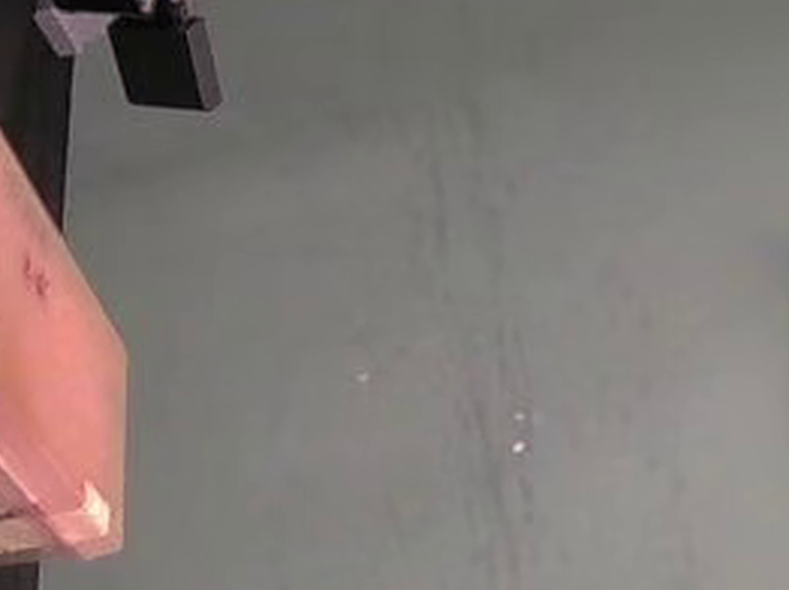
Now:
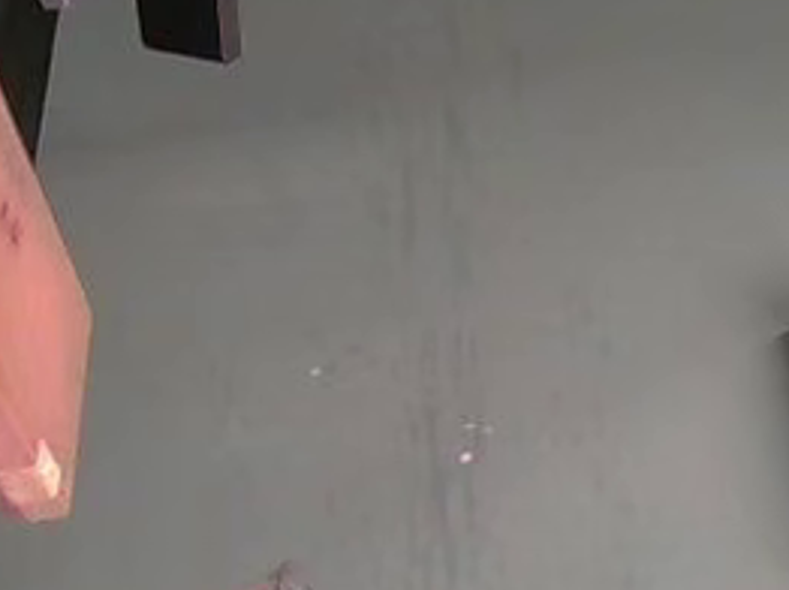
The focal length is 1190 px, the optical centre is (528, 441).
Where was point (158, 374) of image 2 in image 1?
[211, 395]
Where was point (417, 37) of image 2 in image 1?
[432, 34]
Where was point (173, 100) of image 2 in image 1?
[200, 124]
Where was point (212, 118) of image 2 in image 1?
[239, 138]
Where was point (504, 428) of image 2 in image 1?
[553, 415]
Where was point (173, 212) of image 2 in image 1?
[210, 234]
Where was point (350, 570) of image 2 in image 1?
[415, 569]
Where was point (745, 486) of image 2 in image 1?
out of view
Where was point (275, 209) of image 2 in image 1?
[309, 220]
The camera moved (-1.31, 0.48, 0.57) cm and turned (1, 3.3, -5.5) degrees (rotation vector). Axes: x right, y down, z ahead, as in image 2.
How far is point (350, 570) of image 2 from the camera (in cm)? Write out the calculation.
Same point in image 1: (415, 569)
Lens distortion: small
Without the rotation = (415, 569) rotated by (-1, -3.3, 5.5) degrees = (332, 576)
Disparity in x = 332 − 350 = -18 px
Pixels from centre = 332 − 528 = -196 px
Depth = (focal length × move right − pixels from centre × move ahead) / disparity = (1190 × (-1.31) − (-196) × 0.57) / (-18) = (-1558.9 − (-111.72)) / (-18) = -1447.18 / (-18) = 80.4 cm
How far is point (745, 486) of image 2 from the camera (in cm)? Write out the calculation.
Same point in image 1: out of view, so can't triangulate
Depth ≈ 87.2 cm
